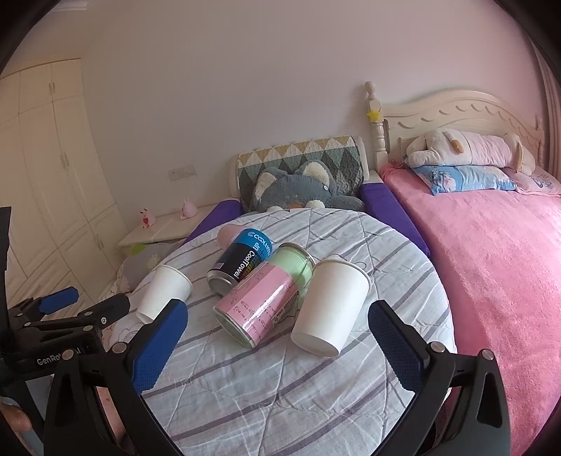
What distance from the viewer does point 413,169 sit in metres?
0.892

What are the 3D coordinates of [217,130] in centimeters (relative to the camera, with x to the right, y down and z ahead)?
(-36.8, -69.1, 119.4)

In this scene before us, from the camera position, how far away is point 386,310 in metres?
0.091

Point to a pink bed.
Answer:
[498, 267]

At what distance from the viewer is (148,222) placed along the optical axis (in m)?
1.507

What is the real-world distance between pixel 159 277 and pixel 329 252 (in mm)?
275

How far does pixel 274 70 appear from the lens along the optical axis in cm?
93.7

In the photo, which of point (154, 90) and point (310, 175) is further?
point (154, 90)

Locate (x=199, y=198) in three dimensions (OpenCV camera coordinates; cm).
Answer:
(-56.1, -31.1, 148.2)

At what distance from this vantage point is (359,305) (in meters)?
0.205

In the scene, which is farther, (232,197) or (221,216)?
(232,197)

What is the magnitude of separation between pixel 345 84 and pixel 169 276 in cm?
122.6

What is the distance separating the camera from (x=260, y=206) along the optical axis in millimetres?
1037

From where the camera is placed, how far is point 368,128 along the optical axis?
1029 mm

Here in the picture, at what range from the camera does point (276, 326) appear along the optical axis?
0.256 m

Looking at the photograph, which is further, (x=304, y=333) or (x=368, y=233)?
(x=368, y=233)

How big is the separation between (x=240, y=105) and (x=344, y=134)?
631mm

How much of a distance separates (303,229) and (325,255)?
0.103m
